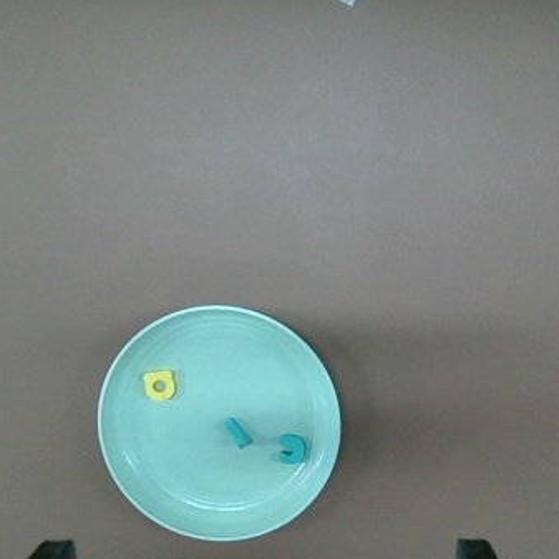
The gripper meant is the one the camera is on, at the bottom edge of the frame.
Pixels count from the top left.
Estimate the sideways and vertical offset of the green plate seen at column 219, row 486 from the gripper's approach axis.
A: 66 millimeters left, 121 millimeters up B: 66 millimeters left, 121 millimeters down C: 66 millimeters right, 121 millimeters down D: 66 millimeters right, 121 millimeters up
B
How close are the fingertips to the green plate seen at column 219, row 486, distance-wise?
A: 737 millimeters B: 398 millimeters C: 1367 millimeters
B
